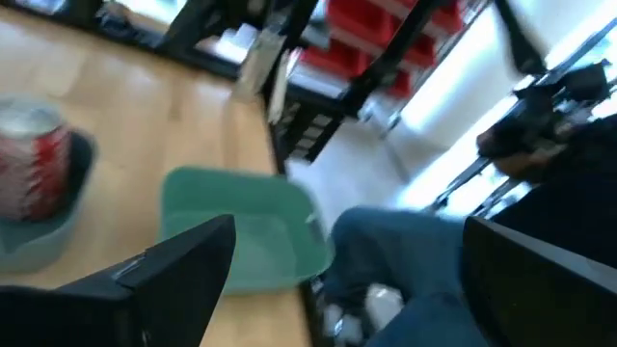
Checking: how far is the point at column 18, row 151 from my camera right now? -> Looks like 26.2cm.
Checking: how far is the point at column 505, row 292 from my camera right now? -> Looks like 8.4cm.
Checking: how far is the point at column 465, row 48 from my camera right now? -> Looks like 242.5cm.
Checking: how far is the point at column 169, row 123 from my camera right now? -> Looks like 52.6cm.
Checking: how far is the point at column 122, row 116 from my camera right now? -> Looks like 48.7cm.
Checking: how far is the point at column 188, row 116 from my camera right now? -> Looks like 56.3cm.
